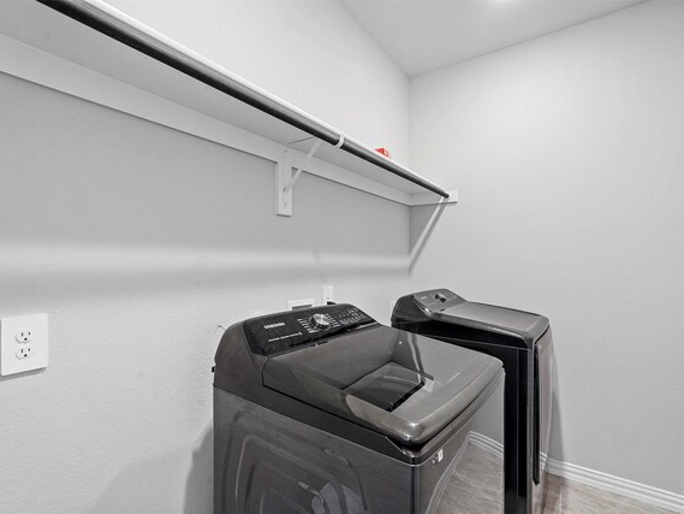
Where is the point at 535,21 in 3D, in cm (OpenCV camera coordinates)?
(110, -134, 190)

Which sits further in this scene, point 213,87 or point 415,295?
point 415,295

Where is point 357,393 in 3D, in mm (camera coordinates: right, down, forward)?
(35, 309, 761)

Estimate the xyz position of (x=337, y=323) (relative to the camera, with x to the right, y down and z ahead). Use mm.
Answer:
(-17, 232, 1173)

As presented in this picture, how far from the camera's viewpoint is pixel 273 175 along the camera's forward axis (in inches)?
52.3

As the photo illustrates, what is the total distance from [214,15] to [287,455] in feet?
4.42

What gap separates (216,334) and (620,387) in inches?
81.8

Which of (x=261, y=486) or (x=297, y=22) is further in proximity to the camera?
(x=297, y=22)

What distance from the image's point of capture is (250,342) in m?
0.92

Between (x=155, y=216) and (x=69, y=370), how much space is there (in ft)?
1.43

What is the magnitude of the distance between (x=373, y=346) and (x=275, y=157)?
797 millimetres

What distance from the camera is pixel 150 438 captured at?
932mm

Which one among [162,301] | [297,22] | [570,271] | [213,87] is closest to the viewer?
[213,87]

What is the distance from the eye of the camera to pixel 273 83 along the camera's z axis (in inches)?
52.6

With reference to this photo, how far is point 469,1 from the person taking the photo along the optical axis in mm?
1757

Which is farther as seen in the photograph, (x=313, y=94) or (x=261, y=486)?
(x=313, y=94)

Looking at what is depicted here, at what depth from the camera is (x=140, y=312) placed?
3.01 ft

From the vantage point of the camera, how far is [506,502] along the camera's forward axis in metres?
1.25

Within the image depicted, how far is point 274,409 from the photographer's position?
0.81 meters

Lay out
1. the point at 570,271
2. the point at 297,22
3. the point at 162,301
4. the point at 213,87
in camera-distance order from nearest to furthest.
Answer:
the point at 213,87, the point at 162,301, the point at 297,22, the point at 570,271

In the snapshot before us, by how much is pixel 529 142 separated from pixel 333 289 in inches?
60.2

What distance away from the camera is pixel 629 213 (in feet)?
5.86

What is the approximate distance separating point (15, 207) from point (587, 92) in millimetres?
2537
